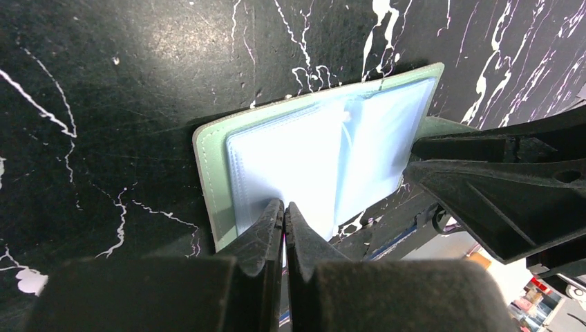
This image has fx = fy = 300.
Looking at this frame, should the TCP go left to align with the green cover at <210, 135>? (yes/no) Yes
